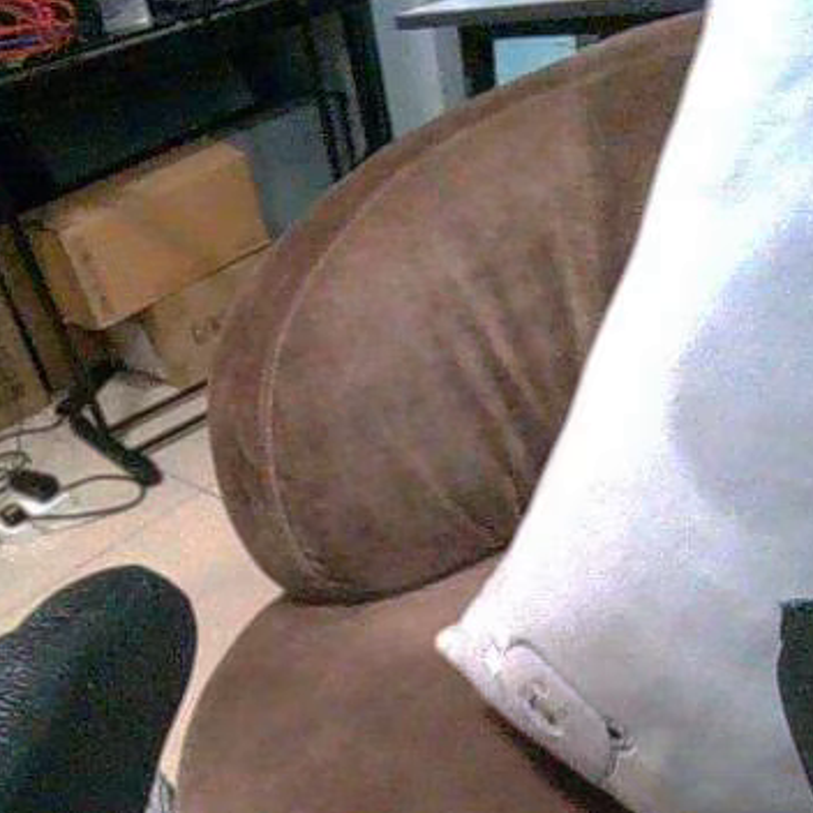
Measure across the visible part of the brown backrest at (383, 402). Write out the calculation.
Real size ≈ 42.7 cm
Endpoints: (307, 598), (506, 88)
Size in the image = sqrt((506 - 307)^2 + (598 - 88)^2) = 547 px
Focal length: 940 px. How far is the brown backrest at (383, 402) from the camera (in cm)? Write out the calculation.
Depth = focal length * real size / size in the image = 940 * 42.7 / 547 = 73.4 cm
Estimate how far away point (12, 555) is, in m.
1.685
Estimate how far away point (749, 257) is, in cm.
31.8
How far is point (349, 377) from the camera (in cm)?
68.9
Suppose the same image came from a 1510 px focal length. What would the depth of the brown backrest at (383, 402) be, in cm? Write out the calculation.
Depth = focal length * real size / size in the image = 1510 * 42.7 / 547 = 117.9 cm
